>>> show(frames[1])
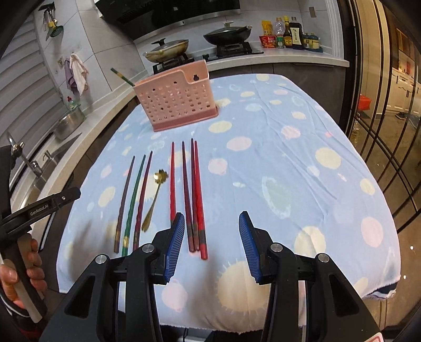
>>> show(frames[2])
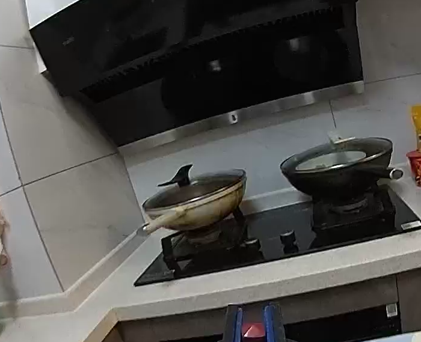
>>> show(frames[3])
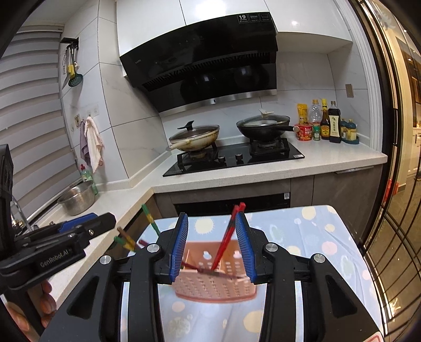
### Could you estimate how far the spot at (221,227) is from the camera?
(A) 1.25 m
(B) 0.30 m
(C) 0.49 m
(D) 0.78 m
(C)

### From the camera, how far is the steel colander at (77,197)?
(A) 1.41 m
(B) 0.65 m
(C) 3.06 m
(B)

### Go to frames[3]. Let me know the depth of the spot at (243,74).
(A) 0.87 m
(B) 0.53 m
(A)

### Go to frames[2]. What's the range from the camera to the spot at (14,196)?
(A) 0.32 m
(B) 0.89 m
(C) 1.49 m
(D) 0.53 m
(B)

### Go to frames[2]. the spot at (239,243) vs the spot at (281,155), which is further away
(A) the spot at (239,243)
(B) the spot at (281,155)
(B)

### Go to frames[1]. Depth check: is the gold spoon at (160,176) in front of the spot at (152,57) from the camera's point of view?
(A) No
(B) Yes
(B)

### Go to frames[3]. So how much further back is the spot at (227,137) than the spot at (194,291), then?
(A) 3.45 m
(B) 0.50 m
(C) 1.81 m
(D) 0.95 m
(D)

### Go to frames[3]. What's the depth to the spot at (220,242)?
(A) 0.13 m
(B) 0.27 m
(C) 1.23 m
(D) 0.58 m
(B)

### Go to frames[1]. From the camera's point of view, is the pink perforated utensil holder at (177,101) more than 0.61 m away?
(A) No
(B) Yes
(A)

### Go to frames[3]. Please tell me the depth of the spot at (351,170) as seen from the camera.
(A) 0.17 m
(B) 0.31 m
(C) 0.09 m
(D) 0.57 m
(D)

